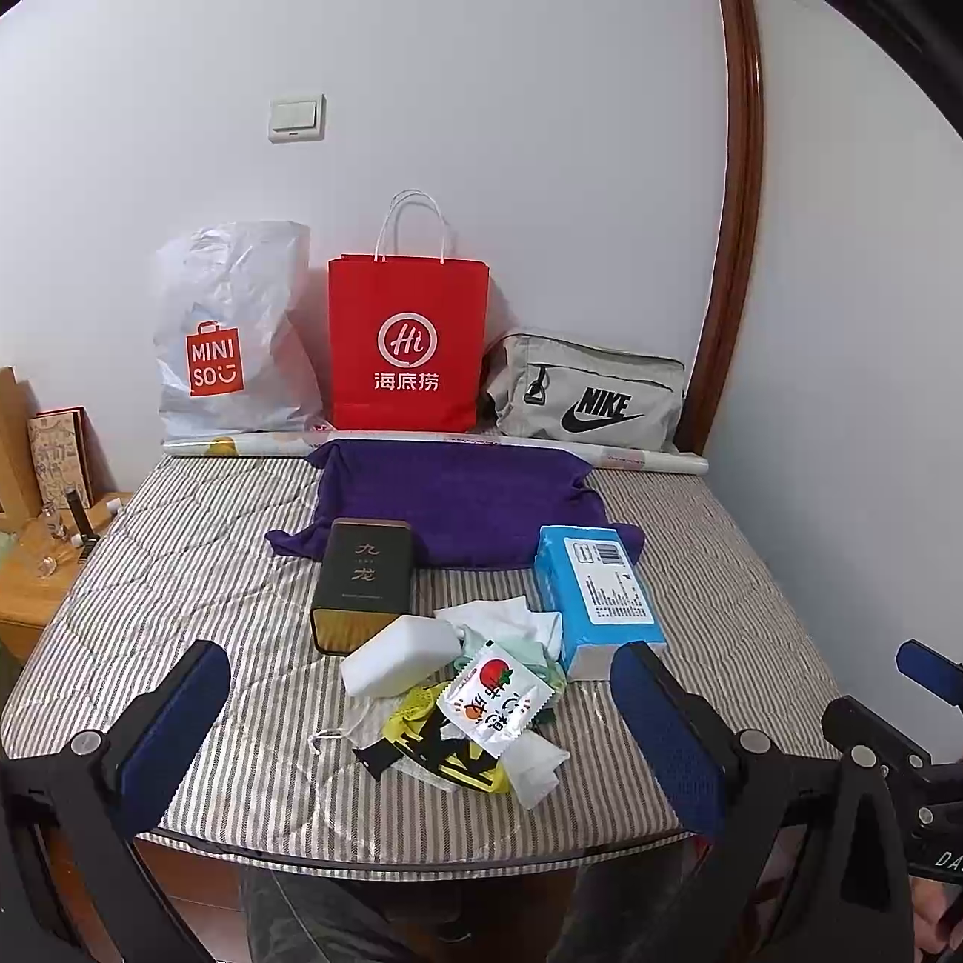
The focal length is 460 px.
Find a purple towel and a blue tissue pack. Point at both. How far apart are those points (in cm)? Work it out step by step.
Purple towel: pixel (475, 506), depth ≈ 56.8 cm
Blue tissue pack: pixel (587, 580), depth ≈ 39.2 cm
Gap across the image ≈ 10.8 cm
Depth gap = 56.8 - 39.2 = 17.6 cm
Total distance = √(gap across the image² + depth gap²) = √(10.8² + 17.6²) = 20.6 cm
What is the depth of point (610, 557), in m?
0.42
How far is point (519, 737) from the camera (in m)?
0.28
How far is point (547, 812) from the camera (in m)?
0.28
